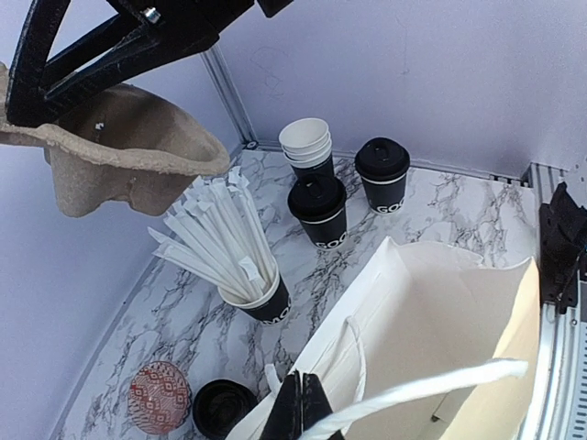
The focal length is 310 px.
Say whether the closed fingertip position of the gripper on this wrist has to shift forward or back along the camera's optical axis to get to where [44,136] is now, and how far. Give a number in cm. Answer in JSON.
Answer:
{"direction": "back", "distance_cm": 1.8}

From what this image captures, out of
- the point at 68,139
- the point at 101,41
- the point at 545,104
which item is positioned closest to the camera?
the point at 68,139

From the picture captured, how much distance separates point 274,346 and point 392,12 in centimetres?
58.7

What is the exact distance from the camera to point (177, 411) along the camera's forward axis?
1.318ft

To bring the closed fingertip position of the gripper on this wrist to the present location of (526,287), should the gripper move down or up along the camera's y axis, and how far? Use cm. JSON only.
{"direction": "up", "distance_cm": 2.2}

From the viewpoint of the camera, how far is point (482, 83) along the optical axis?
1.496ft

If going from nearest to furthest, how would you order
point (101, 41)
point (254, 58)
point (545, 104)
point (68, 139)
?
point (68, 139) → point (101, 41) → point (545, 104) → point (254, 58)

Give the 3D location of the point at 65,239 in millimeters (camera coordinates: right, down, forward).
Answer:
(-435, 25, 464)

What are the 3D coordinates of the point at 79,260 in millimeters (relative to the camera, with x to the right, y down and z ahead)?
(-427, 67, 495)

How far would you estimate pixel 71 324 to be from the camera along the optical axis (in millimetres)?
488

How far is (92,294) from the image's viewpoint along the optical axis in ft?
1.728

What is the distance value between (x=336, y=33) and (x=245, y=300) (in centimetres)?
50.1

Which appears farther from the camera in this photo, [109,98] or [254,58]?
[254,58]

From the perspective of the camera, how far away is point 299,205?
1.455 feet

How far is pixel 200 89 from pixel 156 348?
0.586 m

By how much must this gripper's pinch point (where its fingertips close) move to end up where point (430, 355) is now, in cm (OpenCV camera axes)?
(11.3, 5.8, 14.3)

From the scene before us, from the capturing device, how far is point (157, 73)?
1.852ft

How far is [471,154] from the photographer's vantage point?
581mm

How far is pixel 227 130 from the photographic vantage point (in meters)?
0.794

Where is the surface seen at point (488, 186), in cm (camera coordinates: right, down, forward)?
(36.0, -7.6, 51.3)

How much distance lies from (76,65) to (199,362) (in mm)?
467

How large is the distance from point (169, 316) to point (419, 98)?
640 millimetres

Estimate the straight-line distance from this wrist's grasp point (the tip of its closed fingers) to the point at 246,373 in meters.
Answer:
0.385

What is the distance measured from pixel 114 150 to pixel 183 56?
40mm

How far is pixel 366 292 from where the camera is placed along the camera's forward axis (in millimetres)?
204

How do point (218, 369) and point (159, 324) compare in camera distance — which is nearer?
point (218, 369)

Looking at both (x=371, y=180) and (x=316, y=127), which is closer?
(x=371, y=180)
